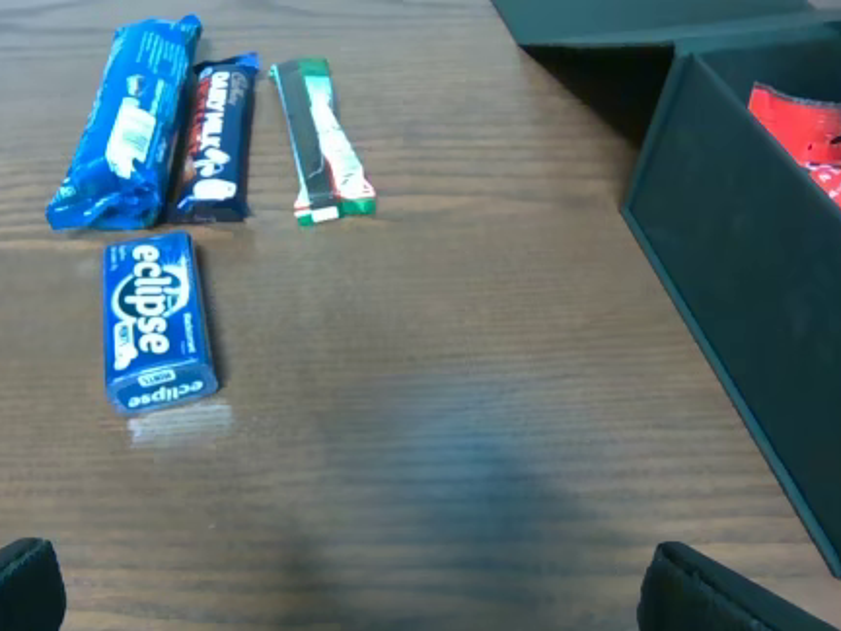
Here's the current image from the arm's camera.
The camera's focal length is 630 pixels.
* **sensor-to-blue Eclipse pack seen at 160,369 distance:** 23 centimetres
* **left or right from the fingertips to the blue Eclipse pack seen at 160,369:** left
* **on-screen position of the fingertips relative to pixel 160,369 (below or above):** below
